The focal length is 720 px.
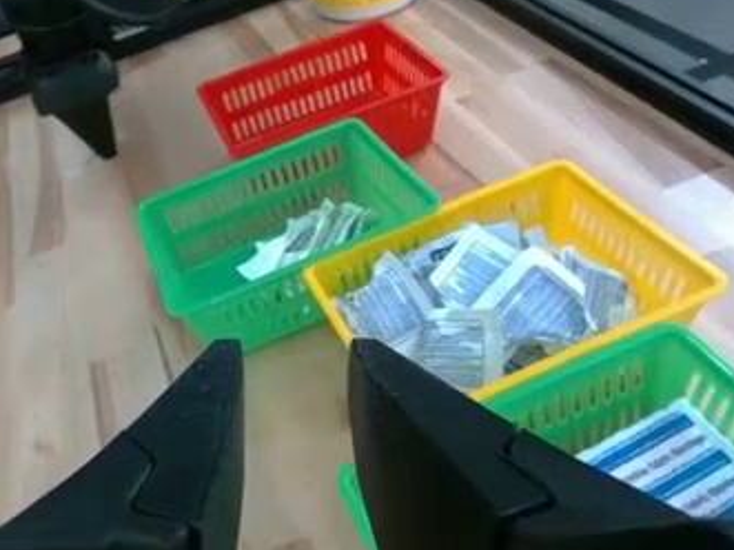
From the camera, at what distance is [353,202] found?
0.483 m

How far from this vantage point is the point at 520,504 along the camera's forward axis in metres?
0.067

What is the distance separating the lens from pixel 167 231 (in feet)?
1.423

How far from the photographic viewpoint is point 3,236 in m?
0.518

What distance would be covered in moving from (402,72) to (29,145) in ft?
1.129

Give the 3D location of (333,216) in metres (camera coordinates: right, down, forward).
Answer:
(-0.022, -0.036, 0.439)

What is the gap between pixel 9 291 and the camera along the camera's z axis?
47.1cm

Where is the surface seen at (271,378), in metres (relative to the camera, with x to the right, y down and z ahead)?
(-0.053, 0.056, 0.389)

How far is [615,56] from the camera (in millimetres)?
541

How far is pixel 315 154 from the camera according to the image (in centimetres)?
45.8

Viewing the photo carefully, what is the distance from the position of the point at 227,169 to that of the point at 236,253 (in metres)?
0.059

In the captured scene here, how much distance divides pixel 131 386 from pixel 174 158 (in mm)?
230

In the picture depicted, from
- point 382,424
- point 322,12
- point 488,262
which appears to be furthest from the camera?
point 322,12

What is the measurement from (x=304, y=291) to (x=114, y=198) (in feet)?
0.771

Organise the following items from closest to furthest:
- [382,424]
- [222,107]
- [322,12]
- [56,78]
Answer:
[382,424] → [56,78] → [222,107] → [322,12]

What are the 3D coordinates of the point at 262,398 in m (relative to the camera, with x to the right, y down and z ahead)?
(-0.056, 0.065, 0.380)

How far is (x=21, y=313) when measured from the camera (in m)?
0.452

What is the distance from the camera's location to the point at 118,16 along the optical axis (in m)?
0.451

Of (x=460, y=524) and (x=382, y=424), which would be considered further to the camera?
(x=382, y=424)

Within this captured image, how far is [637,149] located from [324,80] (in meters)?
0.225

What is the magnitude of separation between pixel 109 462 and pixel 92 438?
1.116 ft

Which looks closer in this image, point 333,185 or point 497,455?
point 497,455

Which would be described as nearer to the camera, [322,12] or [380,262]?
[380,262]
